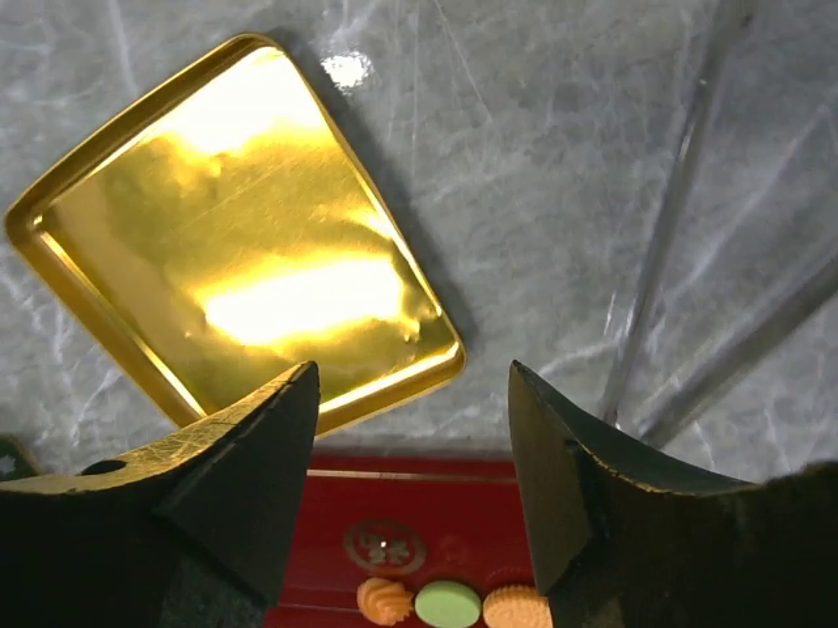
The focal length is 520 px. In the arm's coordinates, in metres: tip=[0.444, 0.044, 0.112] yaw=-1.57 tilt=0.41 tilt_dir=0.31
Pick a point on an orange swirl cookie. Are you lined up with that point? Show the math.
Orange swirl cookie: at (385, 605)
Going straight down, the gripper lands at: (448, 251)
Error right in the image ≈ -0.037 m
Error up in the image ≈ -0.252 m
Image right, in the arm's axes = (cos(yaw), sin(yaw)) = (cos(-1.57), sin(-1.57)) = (0.001, -1.000)
Image up, in the arm's axes = (-sin(yaw), cos(yaw)) = (1.000, 0.001)
Move = error right × image right + error up × image up = -0.037 × (0.001, -1.000) + (-0.252) × (1.000, 0.001) = (-0.252, 0.037) m
Goal = tip + move = (0.444, 0.044) + (-0.252, 0.037) = (0.192, 0.081) m
Distance to move = √((-0.252)² + 0.037²) = 0.255 m
Lined up (within 0.02 m)? 0.255 ≥ 0.02, so no
